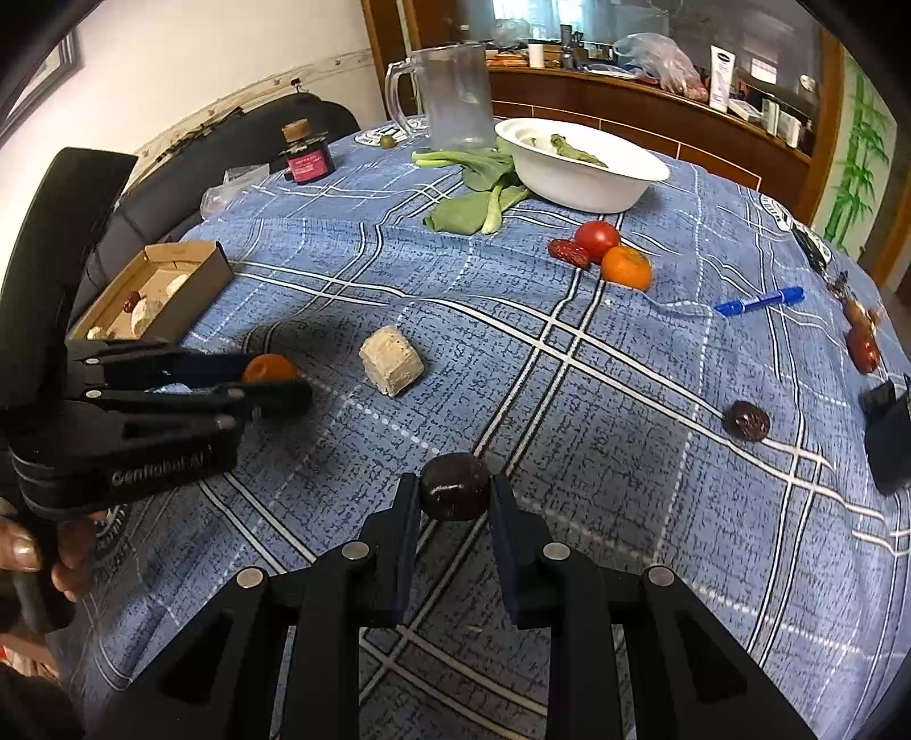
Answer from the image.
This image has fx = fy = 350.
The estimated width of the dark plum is 0.023 meters.
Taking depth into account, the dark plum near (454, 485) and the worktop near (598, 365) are 0.098 meters apart.
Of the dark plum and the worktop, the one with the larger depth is the worktop.
